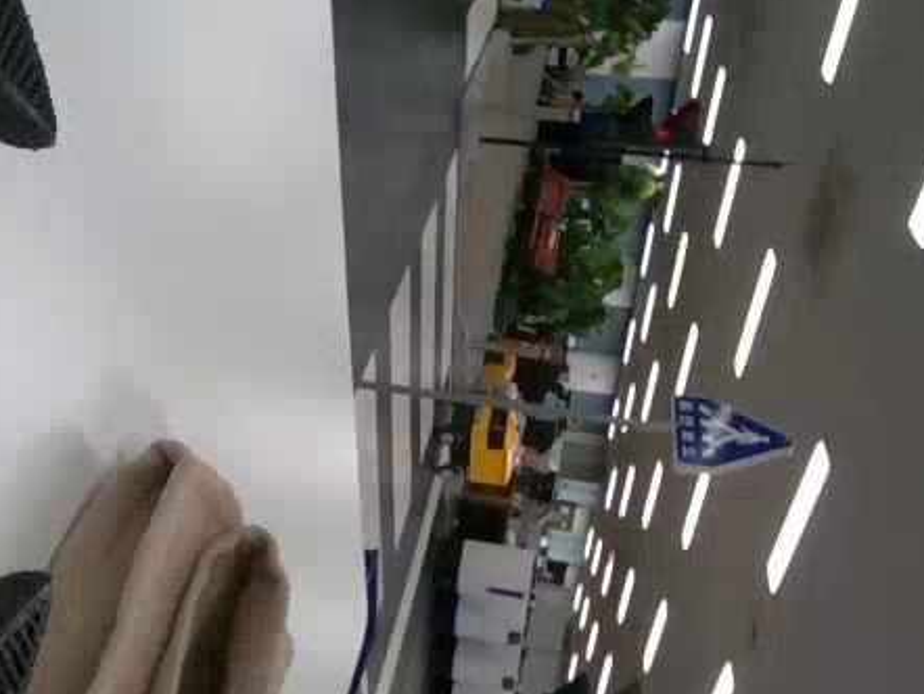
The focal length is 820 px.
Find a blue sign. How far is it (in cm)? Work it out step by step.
Pixel: (715, 440)
Opposite edges: (674, 433), (780, 433)
Span in pixels = 780 − 674 = 106 px
True span ≈ 44.4 cm
Depth = focal length × true span / span in pixels = 820 × 44.4 / 106 = 343.5 cm
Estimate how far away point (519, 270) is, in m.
10.875
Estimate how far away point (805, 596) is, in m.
5.022
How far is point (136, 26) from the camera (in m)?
0.339
